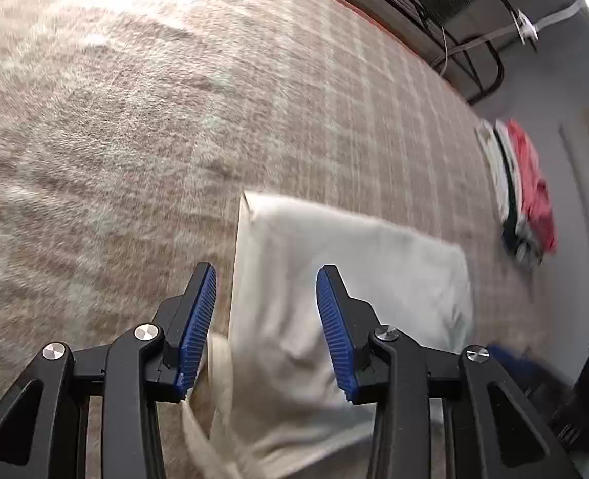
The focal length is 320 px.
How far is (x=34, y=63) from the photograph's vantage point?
0.375 feet

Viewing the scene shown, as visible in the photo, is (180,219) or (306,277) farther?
(306,277)

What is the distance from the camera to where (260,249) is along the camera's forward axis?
168 mm

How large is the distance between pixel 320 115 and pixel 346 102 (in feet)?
0.136

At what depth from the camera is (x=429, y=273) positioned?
0.790 ft

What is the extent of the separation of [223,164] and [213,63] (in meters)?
0.077

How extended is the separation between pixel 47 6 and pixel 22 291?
0.190 meters

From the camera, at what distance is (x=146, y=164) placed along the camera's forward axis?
148 mm

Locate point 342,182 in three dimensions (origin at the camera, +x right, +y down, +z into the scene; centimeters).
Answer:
(3.5, -4.1, 22.5)

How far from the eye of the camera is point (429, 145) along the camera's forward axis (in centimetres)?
32.4

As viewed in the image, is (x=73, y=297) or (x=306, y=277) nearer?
(x=73, y=297)

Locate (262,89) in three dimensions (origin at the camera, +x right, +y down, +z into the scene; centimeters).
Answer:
(-2.1, -10.6, 20.4)

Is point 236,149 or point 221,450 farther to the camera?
point 236,149

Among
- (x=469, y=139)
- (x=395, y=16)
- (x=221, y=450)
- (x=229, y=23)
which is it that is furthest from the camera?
(x=395, y=16)

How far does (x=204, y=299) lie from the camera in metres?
0.099

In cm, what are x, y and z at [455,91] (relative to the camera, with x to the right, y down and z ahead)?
(29.3, -24.8, 46.1)

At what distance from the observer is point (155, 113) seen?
156mm

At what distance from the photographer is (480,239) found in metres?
0.351

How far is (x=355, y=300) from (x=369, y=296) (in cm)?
11.2

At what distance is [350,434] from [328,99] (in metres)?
0.253

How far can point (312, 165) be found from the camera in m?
0.213

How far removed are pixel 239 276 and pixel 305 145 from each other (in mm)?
107

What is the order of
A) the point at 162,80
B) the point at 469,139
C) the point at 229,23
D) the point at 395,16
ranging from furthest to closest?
1. the point at 395,16
2. the point at 469,139
3. the point at 229,23
4. the point at 162,80
